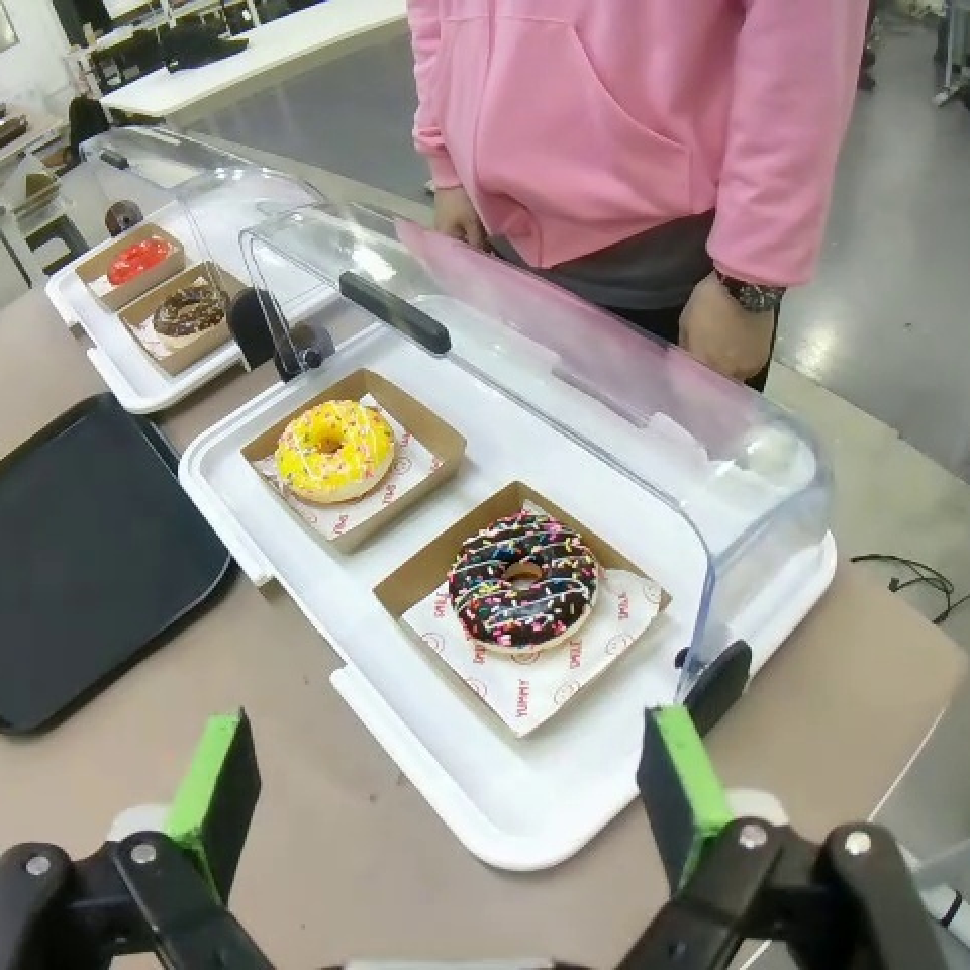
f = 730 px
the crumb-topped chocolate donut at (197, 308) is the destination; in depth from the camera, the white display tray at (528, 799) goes farther
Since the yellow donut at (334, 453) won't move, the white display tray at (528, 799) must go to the left in the image to meet it.
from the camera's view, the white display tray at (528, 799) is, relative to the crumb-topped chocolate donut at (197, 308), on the right.
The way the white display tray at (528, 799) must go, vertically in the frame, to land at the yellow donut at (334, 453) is up.
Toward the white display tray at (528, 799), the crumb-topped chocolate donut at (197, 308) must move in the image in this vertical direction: down.
